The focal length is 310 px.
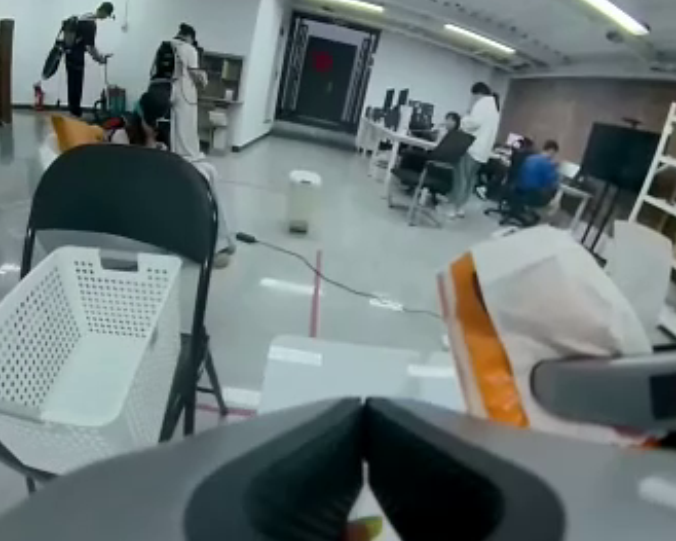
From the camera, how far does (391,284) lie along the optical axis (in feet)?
6.012

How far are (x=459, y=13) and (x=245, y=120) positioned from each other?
3619 mm

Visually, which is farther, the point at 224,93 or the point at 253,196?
the point at 224,93

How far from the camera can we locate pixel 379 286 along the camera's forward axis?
1.791 m

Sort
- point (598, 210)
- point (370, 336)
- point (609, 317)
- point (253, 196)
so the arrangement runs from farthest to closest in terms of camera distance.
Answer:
1. point (598, 210)
2. point (253, 196)
3. point (370, 336)
4. point (609, 317)

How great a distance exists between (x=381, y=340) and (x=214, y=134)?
11.264 feet

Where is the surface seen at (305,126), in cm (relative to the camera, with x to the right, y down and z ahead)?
(-63.1, -264.7, 534.2)

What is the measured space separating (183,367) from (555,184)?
4214 mm

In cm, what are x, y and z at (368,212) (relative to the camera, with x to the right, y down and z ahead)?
(29.1, -54.5, 287.9)

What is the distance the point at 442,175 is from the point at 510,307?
111.40 inches

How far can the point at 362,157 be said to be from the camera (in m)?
5.358

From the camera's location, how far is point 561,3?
6.515ft

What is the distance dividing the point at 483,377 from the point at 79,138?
1951mm

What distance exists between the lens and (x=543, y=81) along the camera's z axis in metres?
4.296

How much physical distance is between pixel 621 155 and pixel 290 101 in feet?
16.914

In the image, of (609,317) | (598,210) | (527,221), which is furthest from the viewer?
(527,221)

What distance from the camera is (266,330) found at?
1.310 metres

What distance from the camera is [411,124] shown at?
3.103m

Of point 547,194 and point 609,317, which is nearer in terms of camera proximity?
point 609,317

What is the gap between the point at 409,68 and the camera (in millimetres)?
4643

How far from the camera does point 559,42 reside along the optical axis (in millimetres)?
3277

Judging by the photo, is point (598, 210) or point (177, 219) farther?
point (598, 210)

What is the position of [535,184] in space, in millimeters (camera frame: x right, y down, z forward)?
(2438, -1043, 3307)
